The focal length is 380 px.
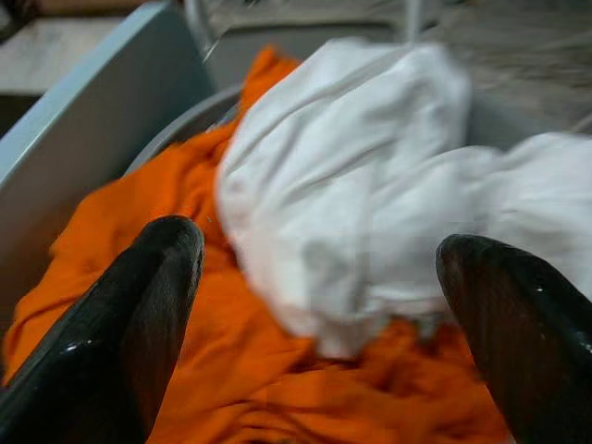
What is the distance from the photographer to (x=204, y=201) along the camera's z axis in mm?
257

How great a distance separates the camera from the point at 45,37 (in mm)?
823

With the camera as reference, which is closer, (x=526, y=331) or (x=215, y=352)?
(x=526, y=331)

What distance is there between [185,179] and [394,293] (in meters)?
0.161

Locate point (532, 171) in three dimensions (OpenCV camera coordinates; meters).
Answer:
(0.159, -0.036, 0.250)

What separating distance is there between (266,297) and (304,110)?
12.8 cm

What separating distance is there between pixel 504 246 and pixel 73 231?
20.6 cm

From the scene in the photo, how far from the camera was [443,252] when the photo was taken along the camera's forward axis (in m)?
0.104

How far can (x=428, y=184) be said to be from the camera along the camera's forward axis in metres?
0.205

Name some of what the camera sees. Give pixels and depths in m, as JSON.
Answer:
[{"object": "white cloth", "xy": [351, 203], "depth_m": 0.212}, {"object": "orange cloth", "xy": [232, 369], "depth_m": 0.176}]

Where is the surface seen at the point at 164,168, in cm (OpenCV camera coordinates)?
(-9.6, -4.0, 26.3)

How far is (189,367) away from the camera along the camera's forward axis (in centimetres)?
17.3

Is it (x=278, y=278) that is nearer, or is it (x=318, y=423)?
(x=318, y=423)

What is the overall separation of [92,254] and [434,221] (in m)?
0.179

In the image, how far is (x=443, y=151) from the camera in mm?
255

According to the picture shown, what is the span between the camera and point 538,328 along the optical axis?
0.064 m

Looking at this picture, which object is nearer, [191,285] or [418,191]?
[191,285]

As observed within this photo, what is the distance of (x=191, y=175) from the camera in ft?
0.865
